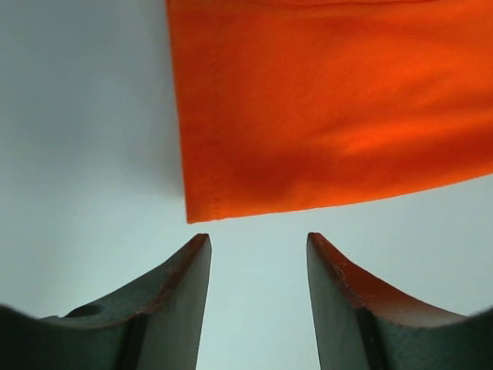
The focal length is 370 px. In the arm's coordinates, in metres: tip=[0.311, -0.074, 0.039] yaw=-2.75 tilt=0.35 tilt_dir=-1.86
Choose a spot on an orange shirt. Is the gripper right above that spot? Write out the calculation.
Orange shirt: pixel (334, 87)
Going straight down, the gripper lands at: (245, 205)
Error right in the image ≈ 0.039 m
Error up in the image ≈ 0.050 m
Image right, in the arm's axes = (cos(yaw), sin(yaw)) = (cos(-2.75), sin(-2.75)) = (-0.924, -0.382)
Image up, in the arm's axes = (-sin(yaw), cos(yaw)) = (0.382, -0.924)
Move = error right × image right + error up × image up = 0.039 × (-0.924, -0.382) + 0.050 × (0.382, -0.924) = (-0.017, -0.061) m
New position = tip + move = (0.311, -0.074) + (-0.017, -0.061) = (0.294, -0.135) m
Distance to move = √((-0.017)² + (-0.061)²) = 0.063 m
Lined up (within 0.02 m)? 0.063 ≥ 0.02, so no
